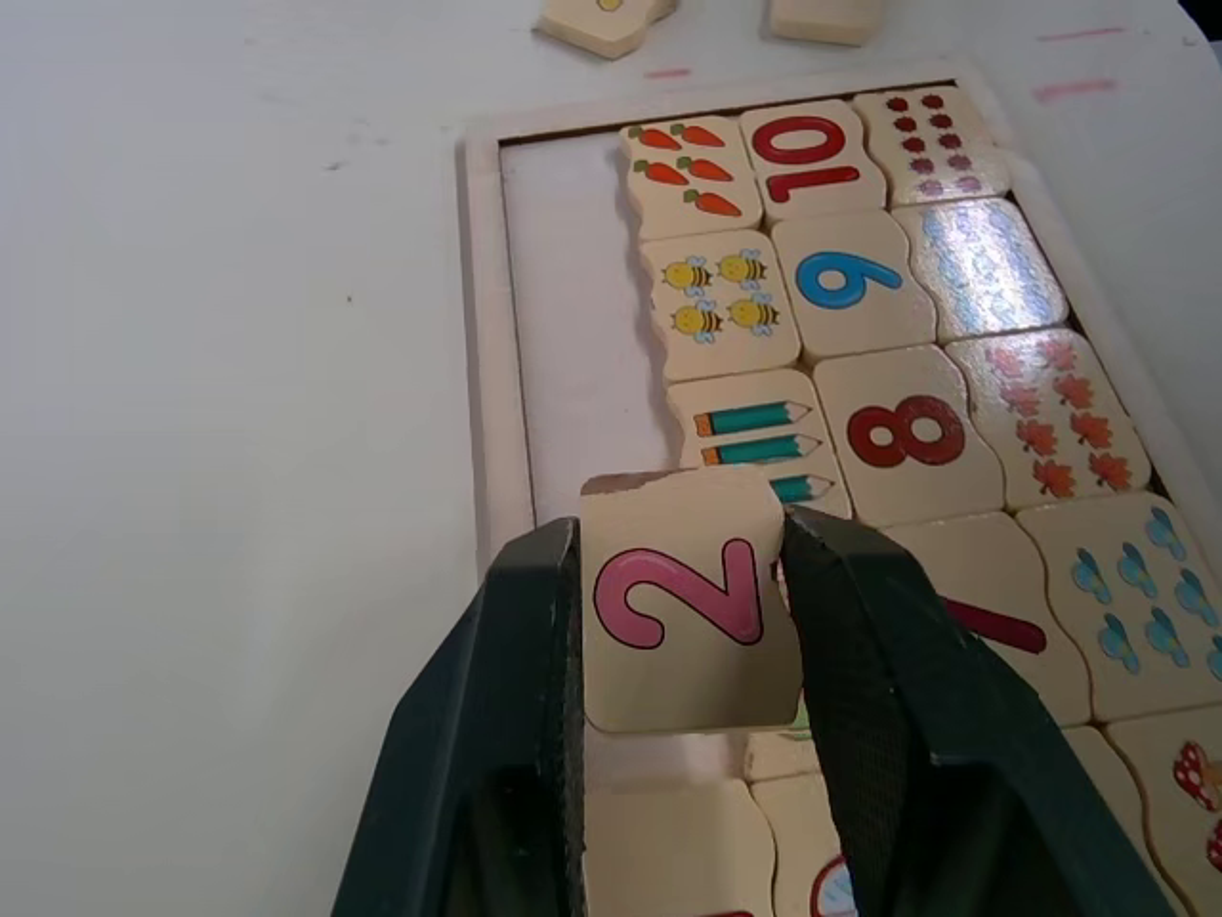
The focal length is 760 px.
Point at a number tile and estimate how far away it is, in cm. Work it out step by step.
Location: (913, 457)
Edges: (838, 458), (966, 418)
Apparent size = √((966 − 838)² + (458 − 418)²) = 134 px
Real size ≈ 2.6 cm
Distance from the camera = focal length × real size / apparent size = 760 × 2.6 / 134 = 14.7 cm
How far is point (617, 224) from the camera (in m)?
0.168
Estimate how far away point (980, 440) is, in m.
0.139
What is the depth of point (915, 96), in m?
0.181
